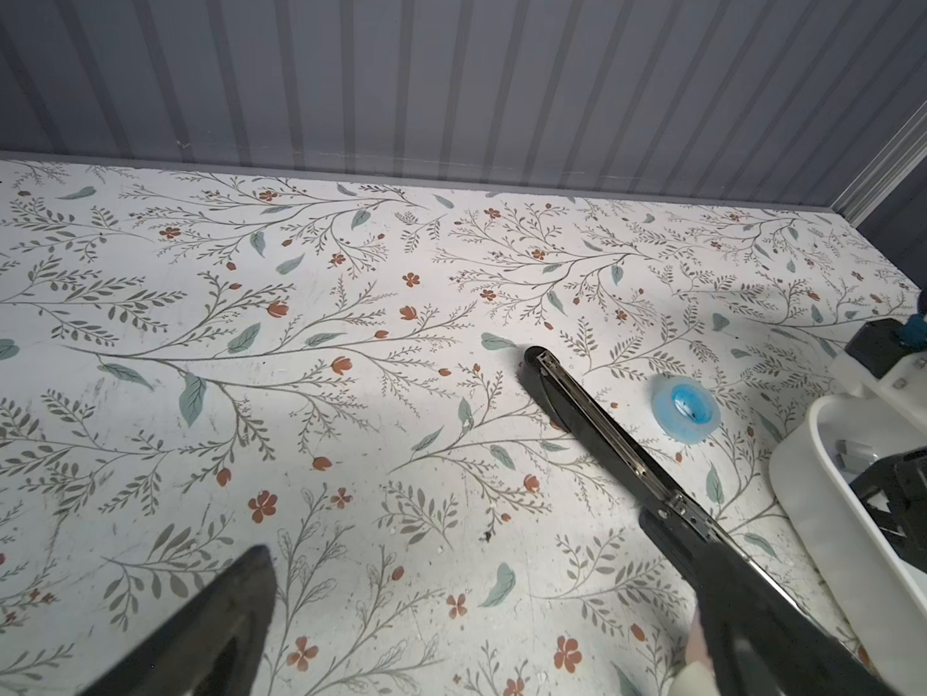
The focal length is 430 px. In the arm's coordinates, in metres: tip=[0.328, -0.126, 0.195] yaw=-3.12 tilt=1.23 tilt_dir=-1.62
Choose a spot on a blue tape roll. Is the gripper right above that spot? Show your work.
Blue tape roll: pixel (683, 404)
Where the gripper would land: (415, 679)
Gap right in the picture: about 0.217 m
Gap up in the picture: about 0.180 m
Picture right, in the arm's axes = (cos(yaw), sin(yaw)) = (cos(-3.12), sin(-3.12)) = (-1.000, -0.022)
Picture up, in the arm's axes = (-sin(yaw), cos(yaw)) = (0.022, -1.000)
Move = gap right * picture right + gap up * picture up = 0.217 * (-1.000, -0.022) + 0.180 * (0.022, -1.000) = (-0.213, -0.185) m
Goal = tip + move = (0.328, -0.126) + (-0.213, -0.185) = (0.115, -0.311) m
Distance to move = sqrt((-0.213)^2 + (-0.185)^2) = 0.282 m
Lined up (within 0.02 m)? 0.282 >= 0.02, so no
